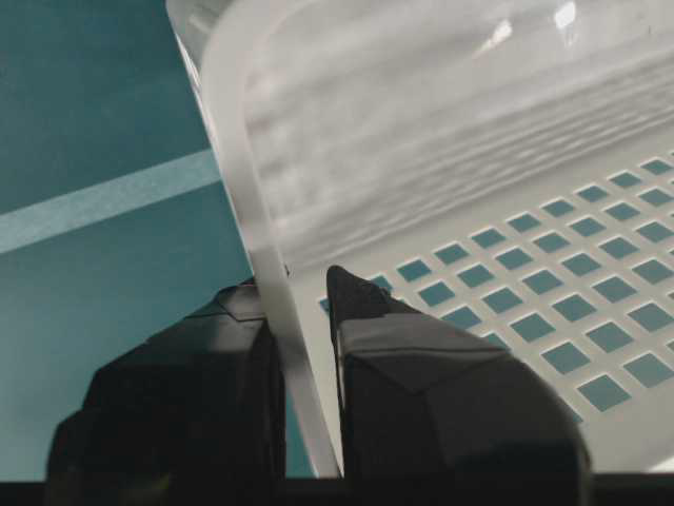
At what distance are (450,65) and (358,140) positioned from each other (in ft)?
0.134

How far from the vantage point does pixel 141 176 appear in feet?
0.693

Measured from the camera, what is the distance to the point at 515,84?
0.809 feet

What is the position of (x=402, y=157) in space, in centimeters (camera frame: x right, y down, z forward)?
(2.8, -3.3, 24.2)

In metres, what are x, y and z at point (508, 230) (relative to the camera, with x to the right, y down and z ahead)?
(0.070, -0.007, 0.256)

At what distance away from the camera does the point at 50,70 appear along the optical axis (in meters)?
0.186

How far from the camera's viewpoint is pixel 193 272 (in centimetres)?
23.5

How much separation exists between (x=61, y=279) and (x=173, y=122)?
6.2 centimetres

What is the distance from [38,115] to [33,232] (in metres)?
0.037

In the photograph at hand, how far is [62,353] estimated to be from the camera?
22.7 cm

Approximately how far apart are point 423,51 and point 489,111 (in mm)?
40

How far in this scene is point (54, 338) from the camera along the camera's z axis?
223 mm

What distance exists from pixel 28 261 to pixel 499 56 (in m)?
0.173

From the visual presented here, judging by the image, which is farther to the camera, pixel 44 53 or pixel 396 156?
pixel 396 156

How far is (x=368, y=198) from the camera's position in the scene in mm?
245

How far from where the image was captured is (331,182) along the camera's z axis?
235 mm

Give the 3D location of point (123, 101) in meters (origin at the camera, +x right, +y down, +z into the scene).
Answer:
(-0.060, -0.044, 0.198)

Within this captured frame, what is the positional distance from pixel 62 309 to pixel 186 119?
2.94 inches

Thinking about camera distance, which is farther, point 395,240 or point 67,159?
point 395,240

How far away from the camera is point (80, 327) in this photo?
0.226 meters
